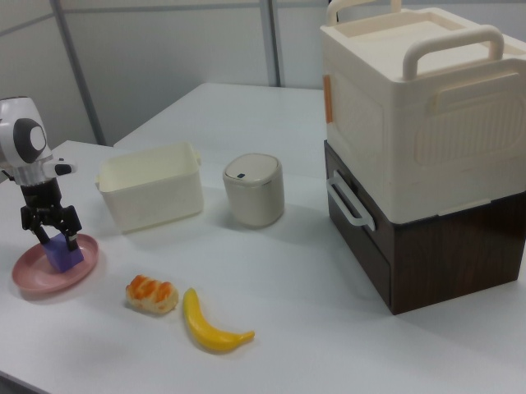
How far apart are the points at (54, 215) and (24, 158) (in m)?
0.18
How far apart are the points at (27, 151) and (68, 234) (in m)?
0.23
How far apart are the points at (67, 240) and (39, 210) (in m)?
0.09
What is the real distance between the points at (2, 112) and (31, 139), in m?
0.09
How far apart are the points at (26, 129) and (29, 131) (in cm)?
0.7
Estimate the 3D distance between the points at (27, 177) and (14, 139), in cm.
13.6
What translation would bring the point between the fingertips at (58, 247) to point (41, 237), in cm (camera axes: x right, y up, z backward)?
-4.3, 2.2, -0.7
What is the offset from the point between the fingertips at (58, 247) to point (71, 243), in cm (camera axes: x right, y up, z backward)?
4.2, 1.3, 3.4
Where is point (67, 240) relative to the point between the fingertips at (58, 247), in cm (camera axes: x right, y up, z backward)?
3.6, 1.9, 3.9
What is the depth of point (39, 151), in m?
0.98
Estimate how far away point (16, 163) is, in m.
0.96
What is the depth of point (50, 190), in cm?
108.5
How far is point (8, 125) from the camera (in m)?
0.94
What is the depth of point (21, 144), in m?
0.94
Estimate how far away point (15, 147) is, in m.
0.94
